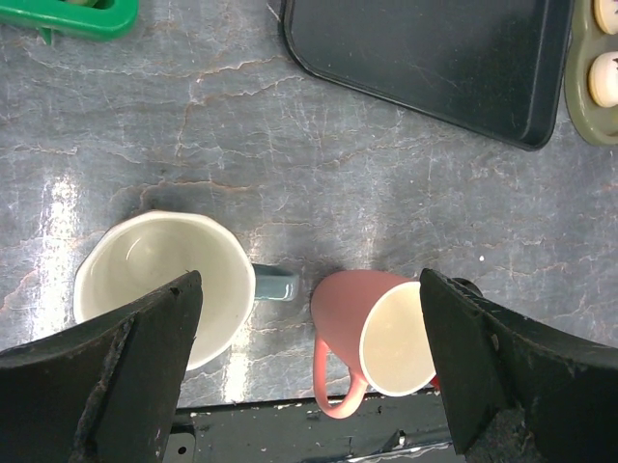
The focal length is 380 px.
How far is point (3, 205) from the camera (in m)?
0.242
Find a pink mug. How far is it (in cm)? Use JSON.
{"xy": [365, 311], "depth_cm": 25.4}
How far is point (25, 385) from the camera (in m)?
0.060
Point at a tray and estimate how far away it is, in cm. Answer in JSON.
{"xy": [477, 65], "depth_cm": 40.9}
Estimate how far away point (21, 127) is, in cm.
24.2
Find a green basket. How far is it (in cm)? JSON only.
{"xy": [108, 19], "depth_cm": 20.6}
